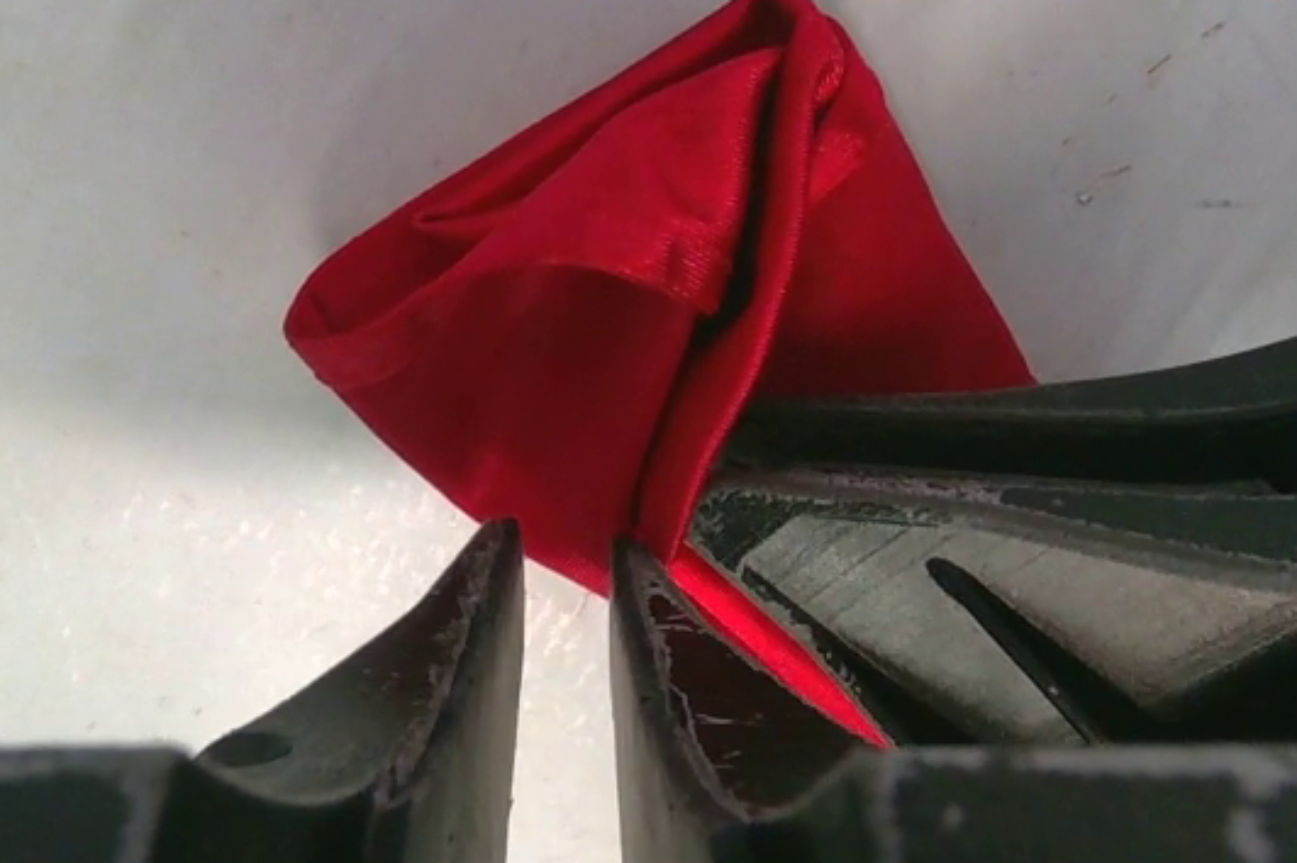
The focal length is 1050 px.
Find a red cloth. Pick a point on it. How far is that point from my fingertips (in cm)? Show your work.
Where the fingertips would meet: pixel (557, 561), depth ≈ 14.9 cm
Red cloth: pixel (688, 254), depth ≈ 12.7 cm
Ahead = object depth − fingertip depth = 12.7 − 14.9 = -2.2 cm
Right of the fingertips ≈ 1.6 cm
Down from the fingertips ≈ -4.0 cm
Total distance = √(ahead² + right² + down²) = √((-2.2)² + 1.6² + (-4.0)²) = 4.8 cm
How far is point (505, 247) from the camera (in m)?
0.128
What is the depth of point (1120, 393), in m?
0.152
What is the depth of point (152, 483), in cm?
14.6
